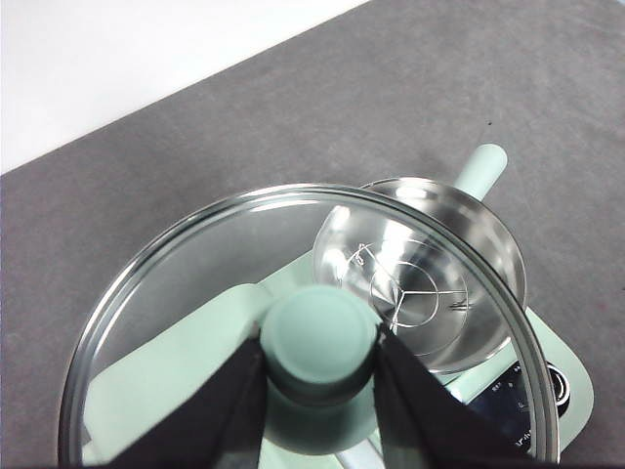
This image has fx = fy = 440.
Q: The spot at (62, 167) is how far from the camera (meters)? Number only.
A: 0.530
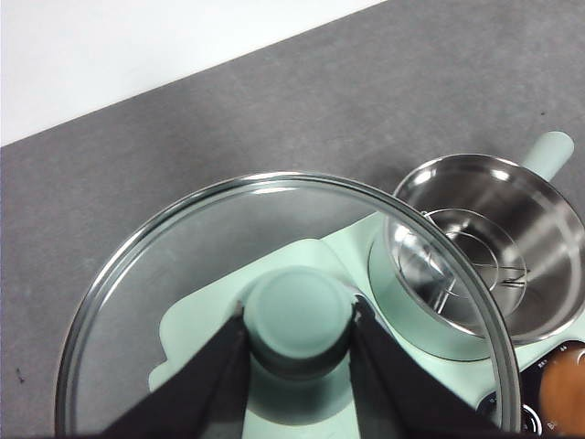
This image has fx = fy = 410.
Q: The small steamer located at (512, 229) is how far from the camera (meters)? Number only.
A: 0.361
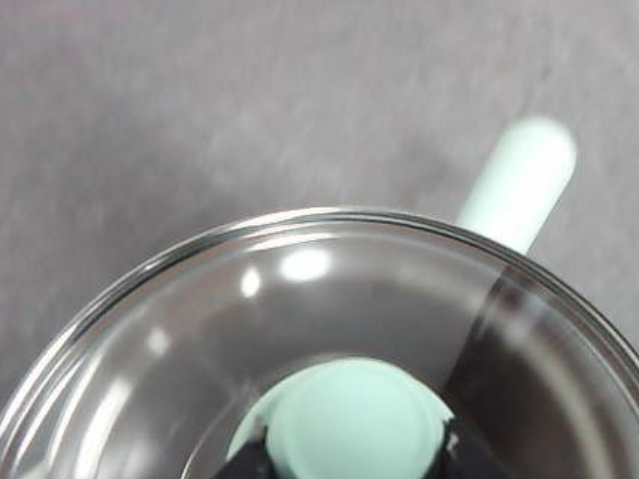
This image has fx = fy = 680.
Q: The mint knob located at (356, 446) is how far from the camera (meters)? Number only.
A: 0.108
